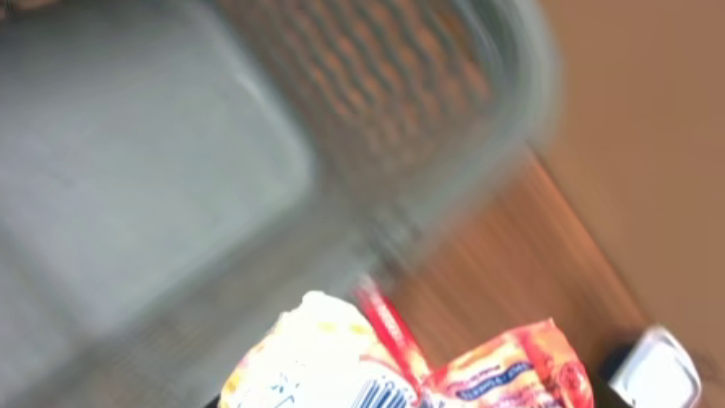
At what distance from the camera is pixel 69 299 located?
1.305 ft

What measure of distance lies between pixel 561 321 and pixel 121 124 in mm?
506

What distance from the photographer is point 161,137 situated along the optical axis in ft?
1.46

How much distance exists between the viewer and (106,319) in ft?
1.33

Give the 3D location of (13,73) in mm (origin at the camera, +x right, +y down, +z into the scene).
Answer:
(-251, -95, 409)

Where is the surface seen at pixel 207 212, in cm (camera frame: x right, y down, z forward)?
(-12.6, 0.6, 45.0)

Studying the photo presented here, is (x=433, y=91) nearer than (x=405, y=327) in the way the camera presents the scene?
Yes

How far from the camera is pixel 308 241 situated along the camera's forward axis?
1.588 ft

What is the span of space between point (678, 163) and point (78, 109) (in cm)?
56.0

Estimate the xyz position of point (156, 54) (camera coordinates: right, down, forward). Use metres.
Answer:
(-0.169, -0.124, 0.456)

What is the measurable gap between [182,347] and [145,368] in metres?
0.03

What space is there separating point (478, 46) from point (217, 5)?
0.26 m

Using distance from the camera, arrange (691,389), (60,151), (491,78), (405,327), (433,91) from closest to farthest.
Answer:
1. (491,78)
2. (433,91)
3. (60,151)
4. (405,327)
5. (691,389)

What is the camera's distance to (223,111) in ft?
1.55

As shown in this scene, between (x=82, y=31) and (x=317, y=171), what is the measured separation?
0.703 ft

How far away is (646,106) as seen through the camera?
20.42 inches

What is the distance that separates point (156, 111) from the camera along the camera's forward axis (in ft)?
1.47

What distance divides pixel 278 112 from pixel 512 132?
258mm

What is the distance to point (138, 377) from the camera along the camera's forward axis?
1.362 ft

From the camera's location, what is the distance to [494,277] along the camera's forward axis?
585 millimetres

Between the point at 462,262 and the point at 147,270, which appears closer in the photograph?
the point at 147,270

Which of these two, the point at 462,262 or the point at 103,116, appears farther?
the point at 462,262

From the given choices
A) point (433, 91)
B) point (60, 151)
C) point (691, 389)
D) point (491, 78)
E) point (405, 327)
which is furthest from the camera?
point (691, 389)
